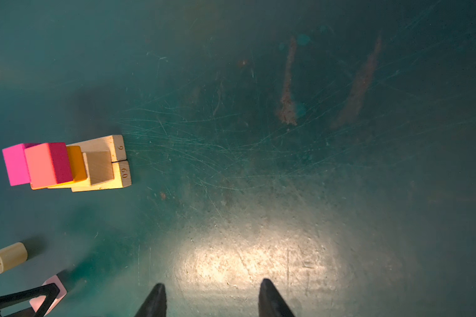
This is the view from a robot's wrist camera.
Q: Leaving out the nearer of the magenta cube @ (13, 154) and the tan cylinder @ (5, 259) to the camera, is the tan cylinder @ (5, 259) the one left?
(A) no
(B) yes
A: B
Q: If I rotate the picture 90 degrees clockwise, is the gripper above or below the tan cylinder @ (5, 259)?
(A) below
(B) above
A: A
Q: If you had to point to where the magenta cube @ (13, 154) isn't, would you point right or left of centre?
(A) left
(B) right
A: B
